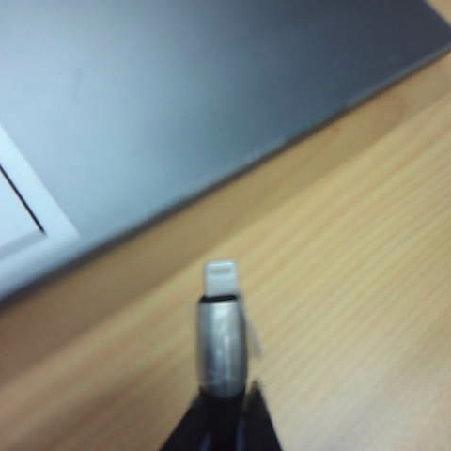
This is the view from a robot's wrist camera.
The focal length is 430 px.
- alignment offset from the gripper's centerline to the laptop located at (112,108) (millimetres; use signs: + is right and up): [-48, 42]
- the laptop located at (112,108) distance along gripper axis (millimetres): 88
